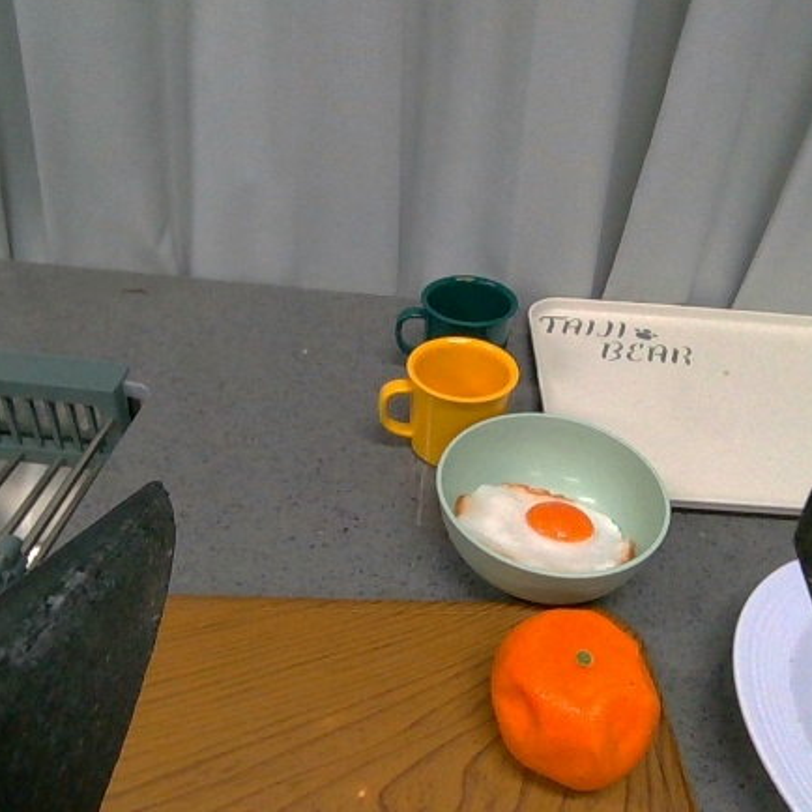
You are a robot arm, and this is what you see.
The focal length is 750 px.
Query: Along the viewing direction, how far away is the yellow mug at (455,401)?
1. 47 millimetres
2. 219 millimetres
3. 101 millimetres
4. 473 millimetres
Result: 4. 473 millimetres
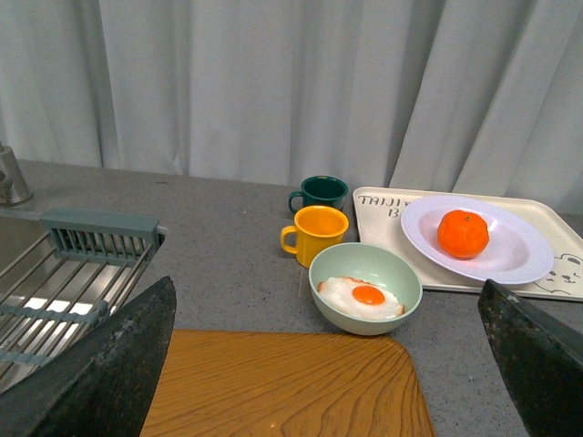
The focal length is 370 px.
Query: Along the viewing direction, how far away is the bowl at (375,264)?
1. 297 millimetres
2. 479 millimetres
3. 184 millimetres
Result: 2. 479 millimetres
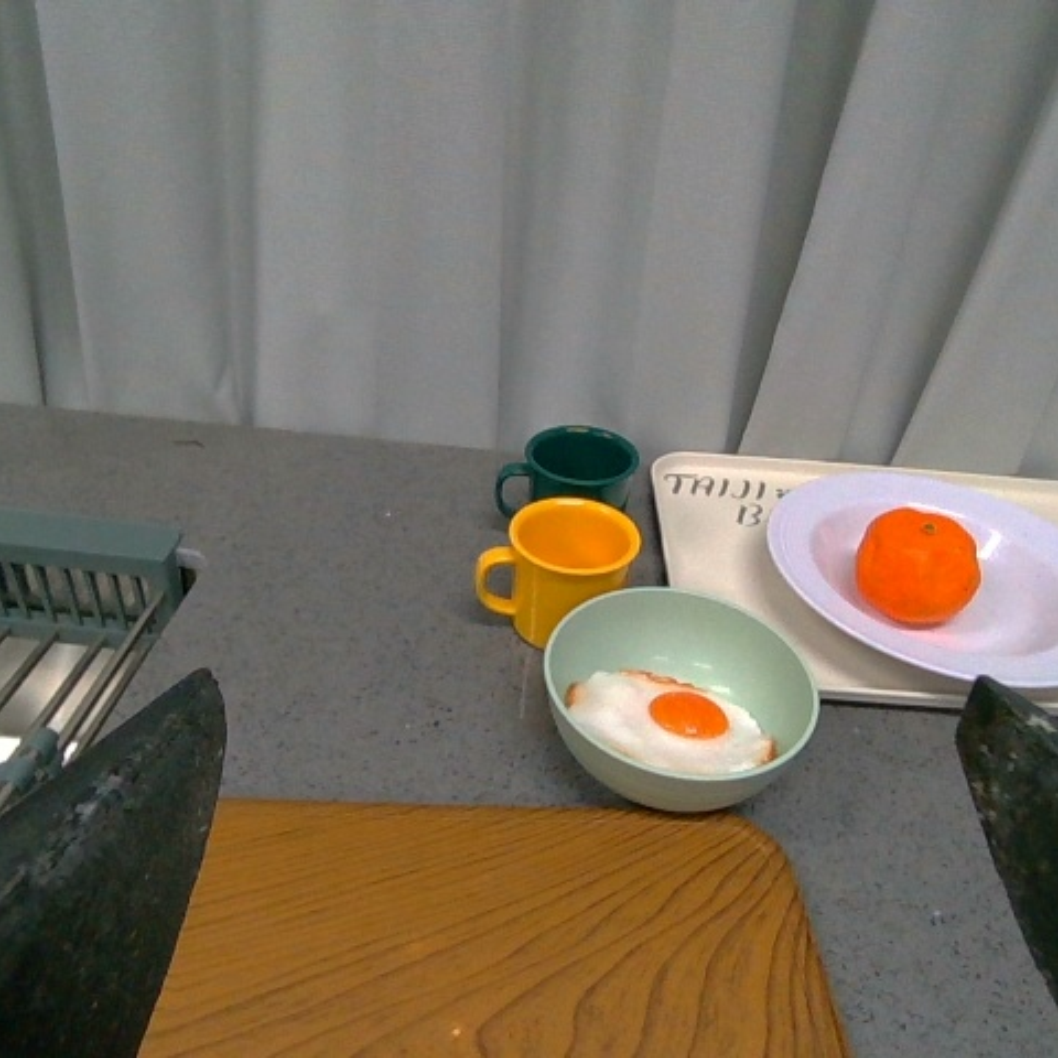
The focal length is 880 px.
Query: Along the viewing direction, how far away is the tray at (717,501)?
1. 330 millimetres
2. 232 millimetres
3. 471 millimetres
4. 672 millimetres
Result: 4. 672 millimetres
